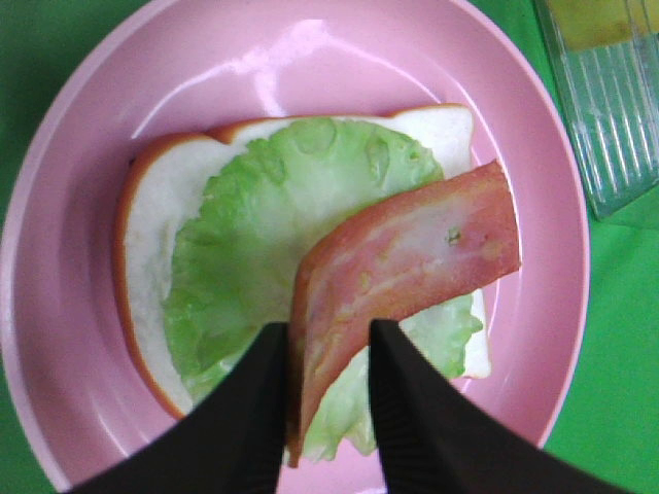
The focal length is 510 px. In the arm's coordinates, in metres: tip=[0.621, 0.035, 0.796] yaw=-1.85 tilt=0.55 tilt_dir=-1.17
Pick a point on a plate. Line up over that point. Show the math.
Plate: pixel (202, 64)
Going straight down, the gripper lands at: (321, 354)
Error right in the picture ≈ -0.018 m
Error up in the picture ≈ 0.079 m
Picture right, in the arm's axes = (cos(yaw), sin(yaw)) = (cos(-1.85), sin(-1.85)) = (-0.276, -0.961)
Picture up, in the arm's axes = (-sin(yaw), cos(yaw)) = (0.961, -0.276)
Move = error right × picture right + error up × picture up = -0.018 × (-0.276, -0.961) + 0.079 × (0.961, -0.276) = (0.081, -0.005) m
New position = tip + move = (0.621, 0.035) + (0.081, -0.005) = (0.702, 0.030) m
Distance to move = √(0.081² + (-0.005)²) = 0.081 m
Lined up already (within 0.02 m)? 0.081 ≥ 0.02, so no
